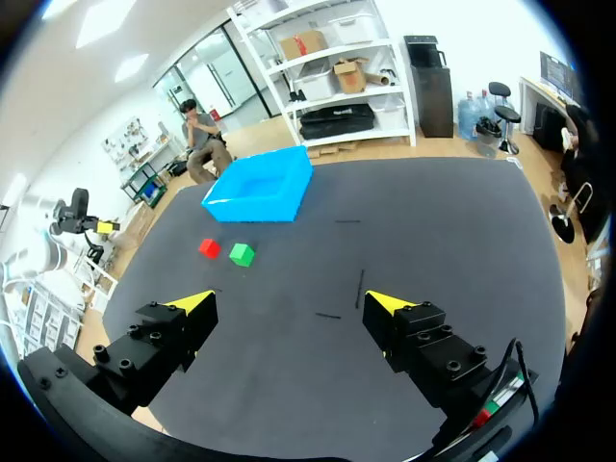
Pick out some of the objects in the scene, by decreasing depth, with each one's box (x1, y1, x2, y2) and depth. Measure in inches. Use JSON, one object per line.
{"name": "cardboard box", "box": [109, 202, 155, 249], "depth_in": 96.7}
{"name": "cardboard box", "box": [321, 144, 339, 155], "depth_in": 72.5}
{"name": "white metal shelf", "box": [302, 128, 410, 147], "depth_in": 62.3}
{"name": "clear plastic storage box", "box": [369, 95, 407, 130], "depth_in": 54.2}
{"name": "clear plastic storage box", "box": [295, 58, 336, 101], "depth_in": 51.1}
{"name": "white metal shelf", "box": [285, 84, 402, 113], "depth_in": 49.0}
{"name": "cardboard box", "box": [334, 58, 368, 94], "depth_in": 46.5}
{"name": "blue plastic bin", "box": [202, 146, 313, 222], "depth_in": 19.9}
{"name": "red cube", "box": [199, 239, 221, 259], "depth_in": 15.9}
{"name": "green cube", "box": [229, 244, 255, 268], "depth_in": 13.7}

